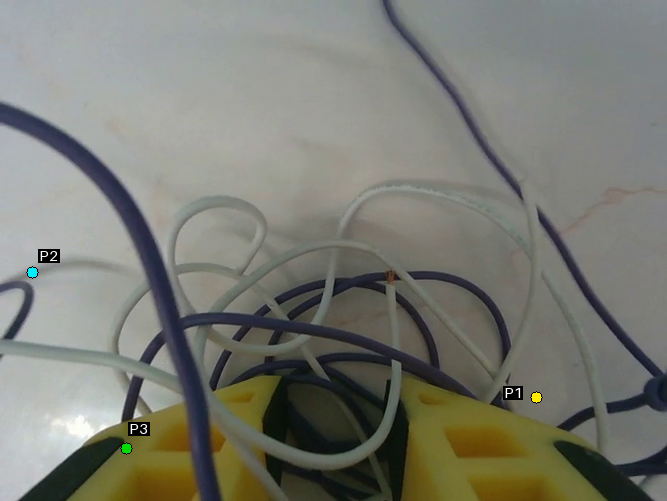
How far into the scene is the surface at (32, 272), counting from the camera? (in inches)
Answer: The depth of the surface at (32, 272) is 3.7 inches.
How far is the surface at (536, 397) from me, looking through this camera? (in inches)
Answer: From where the picture was taken, the surface at (536, 397) is about 3.8 inches away.
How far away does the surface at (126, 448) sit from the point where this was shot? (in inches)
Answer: The range from the camera to the surface at (126, 448) is 2.4 inches.
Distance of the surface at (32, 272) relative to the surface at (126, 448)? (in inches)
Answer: Straight-line distance, the surface at (126, 448) to the surface at (32, 272): 2.2 inches.
